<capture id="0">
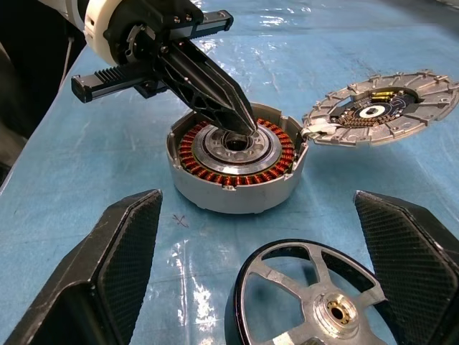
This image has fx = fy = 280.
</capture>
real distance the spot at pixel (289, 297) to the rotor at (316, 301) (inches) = 1
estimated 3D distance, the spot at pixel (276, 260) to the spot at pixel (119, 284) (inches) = 4
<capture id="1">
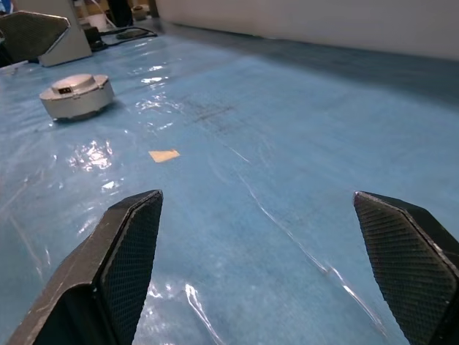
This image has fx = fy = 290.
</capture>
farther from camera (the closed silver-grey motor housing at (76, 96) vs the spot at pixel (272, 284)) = closed silver-grey motor housing at (76, 96)
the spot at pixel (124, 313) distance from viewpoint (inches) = 3
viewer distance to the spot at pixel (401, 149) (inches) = 10
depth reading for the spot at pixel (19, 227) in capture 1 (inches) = 9
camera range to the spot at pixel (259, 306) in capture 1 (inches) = 6
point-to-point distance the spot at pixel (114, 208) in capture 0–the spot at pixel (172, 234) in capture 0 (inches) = 4
